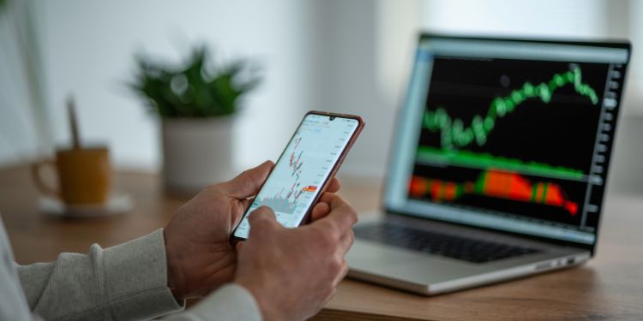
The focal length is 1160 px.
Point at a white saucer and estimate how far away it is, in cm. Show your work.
Pixel: (88, 208)
Edge pixels: (40, 208), (133, 205)
Span in the image = √((133 - 40)² + (208 - 205)²) = 93 px
Real span ≈ 13.3 cm
Depth = focal length × real span / span in the image = 1160 × 13.3 / 93 = 165.9 cm
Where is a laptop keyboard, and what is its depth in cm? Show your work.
Pixel: (441, 242)
Edge pixels: (355, 230), (538, 251)
Span in the image = √((538 - 355)² + (251 - 230)²) = 184 px
Real span ≈ 22.9 cm
Depth = focal length × real span / span in the image = 1160 × 22.9 / 184 = 144.4 cm
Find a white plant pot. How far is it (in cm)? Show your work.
Pixel: (197, 152)
Edge pixels: (166, 189), (227, 116)
Span in the image = √((227 - 166)² + (189 - 116)²) = 95 px
Real span ≈ 14.3 cm
Depth = focal length × real span / span in the image = 1160 × 14.3 / 95 = 174.6 cm
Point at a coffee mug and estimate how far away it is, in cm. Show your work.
Pixel: (77, 175)
Edge pixels: (33, 178), (111, 174)
Span in the image = √((111 - 33)² + (178 - 174)²) = 78 px
Real span ≈ 11.0 cm
Depth = focal length × real span / span in the image = 1160 × 11.0 / 78 = 163.6 cm
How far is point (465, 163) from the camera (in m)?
1.534
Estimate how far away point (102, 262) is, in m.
1.248
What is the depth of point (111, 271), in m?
1.241
